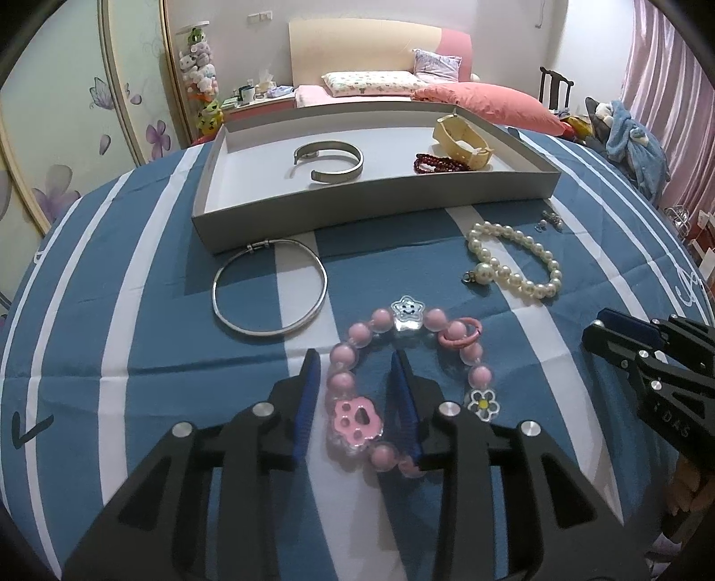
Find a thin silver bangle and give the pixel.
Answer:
(271, 291)

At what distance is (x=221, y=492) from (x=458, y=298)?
0.145 meters

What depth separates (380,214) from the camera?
18.8cm

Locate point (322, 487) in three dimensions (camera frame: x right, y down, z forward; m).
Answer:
(-0.014, 0.082, 0.093)

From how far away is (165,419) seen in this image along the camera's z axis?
0.103 metres

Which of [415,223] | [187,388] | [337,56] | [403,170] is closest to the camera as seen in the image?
[187,388]

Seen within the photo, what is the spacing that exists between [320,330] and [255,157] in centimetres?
22.1

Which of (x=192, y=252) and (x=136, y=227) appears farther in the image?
(x=136, y=227)

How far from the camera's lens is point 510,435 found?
0.225 feet

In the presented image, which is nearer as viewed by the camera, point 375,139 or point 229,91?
point 375,139

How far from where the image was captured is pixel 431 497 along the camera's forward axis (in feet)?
0.293

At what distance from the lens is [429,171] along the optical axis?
236 mm

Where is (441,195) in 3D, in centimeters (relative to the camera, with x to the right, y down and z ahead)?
(6.3, -7.1, 18.8)

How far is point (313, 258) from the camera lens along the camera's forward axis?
165mm

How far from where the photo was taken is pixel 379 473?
0.319 feet

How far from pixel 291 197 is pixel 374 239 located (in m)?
0.060

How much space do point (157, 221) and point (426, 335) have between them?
245 mm

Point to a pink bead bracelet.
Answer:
(358, 340)

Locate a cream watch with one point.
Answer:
(465, 143)

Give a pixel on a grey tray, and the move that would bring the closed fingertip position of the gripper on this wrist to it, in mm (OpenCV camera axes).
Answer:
(376, 197), offset (13, -97, 42)

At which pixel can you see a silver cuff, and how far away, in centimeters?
[331, 161], 24.5 centimeters

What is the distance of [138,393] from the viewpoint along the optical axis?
10.9 centimetres
